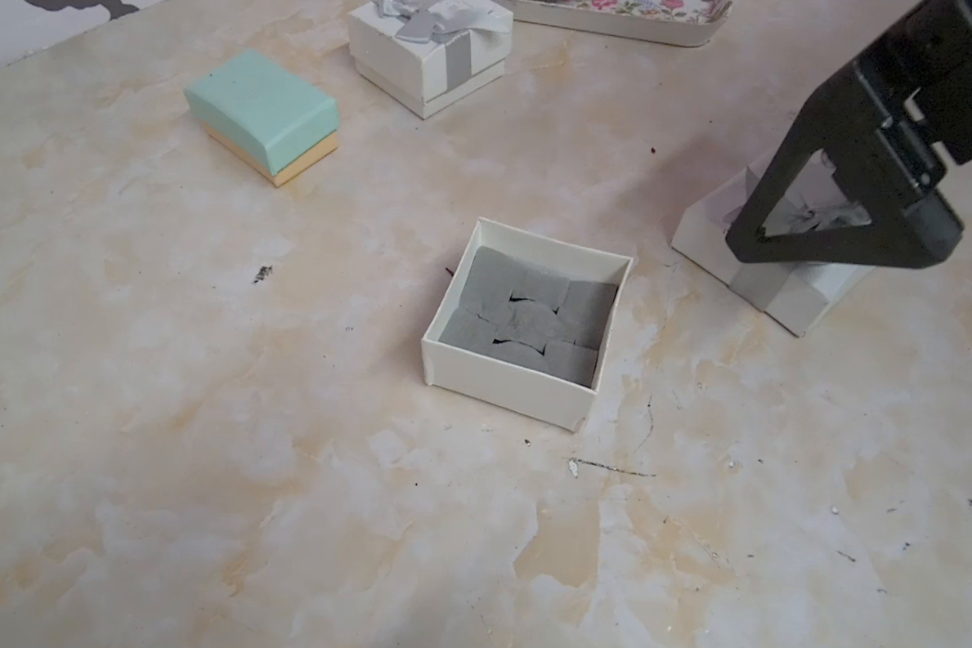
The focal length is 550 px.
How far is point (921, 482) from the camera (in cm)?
22.2
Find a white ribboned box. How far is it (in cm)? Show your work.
Pixel: (440, 64)
Edge pixels: (365, 77), (498, 4)
Apparent span = sqrt((498 - 365)**2 + (77 - 4)**2) = 152 px
Actual span ~ 9.2 cm
Distance = focal length * actual span / apparent span = 550 * 9.2 / 152 = 33.3 cm
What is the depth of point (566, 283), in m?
0.264
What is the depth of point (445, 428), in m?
0.239
